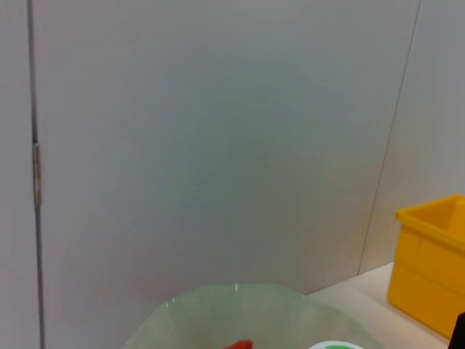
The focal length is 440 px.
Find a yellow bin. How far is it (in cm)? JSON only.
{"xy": [432, 254], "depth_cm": 47.1}
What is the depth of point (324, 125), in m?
0.45
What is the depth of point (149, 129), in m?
0.33
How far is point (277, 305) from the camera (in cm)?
42.5
